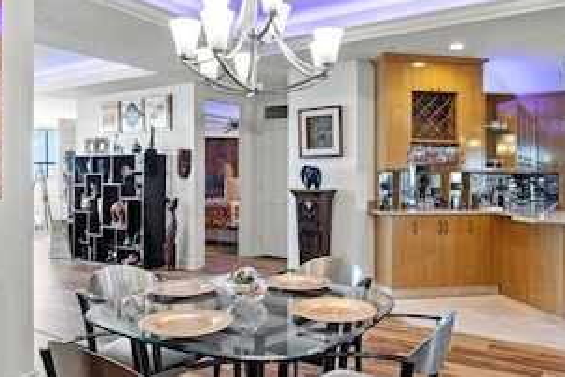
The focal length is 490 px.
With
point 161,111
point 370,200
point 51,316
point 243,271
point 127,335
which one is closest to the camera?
point 127,335

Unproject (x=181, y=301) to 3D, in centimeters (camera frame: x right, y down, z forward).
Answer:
(-45, 51, 222)

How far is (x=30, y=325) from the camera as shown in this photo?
9.46 ft

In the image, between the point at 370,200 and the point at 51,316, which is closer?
the point at 51,316

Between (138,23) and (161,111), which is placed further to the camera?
(161,111)

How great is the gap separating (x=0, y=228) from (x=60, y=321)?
6.58 feet

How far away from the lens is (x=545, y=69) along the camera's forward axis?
6457 mm

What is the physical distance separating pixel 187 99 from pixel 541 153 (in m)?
5.42

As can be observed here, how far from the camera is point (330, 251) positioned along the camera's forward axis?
18.0 ft

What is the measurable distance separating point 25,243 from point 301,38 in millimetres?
3100

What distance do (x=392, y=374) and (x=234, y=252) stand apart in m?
5.29

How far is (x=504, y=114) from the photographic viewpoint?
7.83 m

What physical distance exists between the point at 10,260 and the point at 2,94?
0.89 metres

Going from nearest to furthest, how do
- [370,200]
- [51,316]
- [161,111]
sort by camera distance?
[51,316] < [370,200] < [161,111]

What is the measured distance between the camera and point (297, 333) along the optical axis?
1800mm

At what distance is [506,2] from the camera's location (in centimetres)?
375

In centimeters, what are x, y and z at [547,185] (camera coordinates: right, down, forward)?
(412, -4, 764)

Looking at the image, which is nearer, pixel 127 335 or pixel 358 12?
pixel 127 335

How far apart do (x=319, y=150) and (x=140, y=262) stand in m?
3.07

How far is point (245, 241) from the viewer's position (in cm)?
785

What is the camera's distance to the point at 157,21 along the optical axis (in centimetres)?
419

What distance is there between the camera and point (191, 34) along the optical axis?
94.4 inches

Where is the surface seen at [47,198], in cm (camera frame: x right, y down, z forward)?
(-544, 24, 1151)
